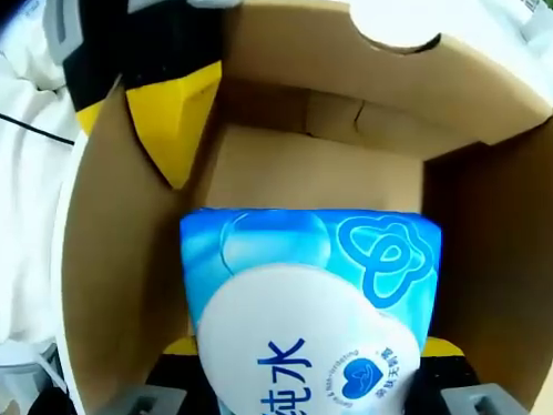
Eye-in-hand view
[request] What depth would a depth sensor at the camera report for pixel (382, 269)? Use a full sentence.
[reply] The range from the camera to pixel (382, 269) is 2.7 in.
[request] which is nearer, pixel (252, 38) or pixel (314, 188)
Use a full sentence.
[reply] Comparing how far pixel (252, 38) and pixel (314, 188) are from the camera, the nearer is pixel (252, 38).
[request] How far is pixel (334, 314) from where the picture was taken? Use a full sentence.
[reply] The z-distance from the camera to pixel (334, 314) is 2.3 in.
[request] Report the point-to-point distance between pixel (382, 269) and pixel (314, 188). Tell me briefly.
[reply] Straight-line distance, pixel (382, 269) to pixel (314, 188): 2.7 in.
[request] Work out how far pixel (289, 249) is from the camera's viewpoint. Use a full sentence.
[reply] The camera is separated from pixel (289, 249) by 2.8 in.
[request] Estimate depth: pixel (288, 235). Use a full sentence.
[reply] Relative to the camera, pixel (288, 235) sits at a depth of 2.9 in.
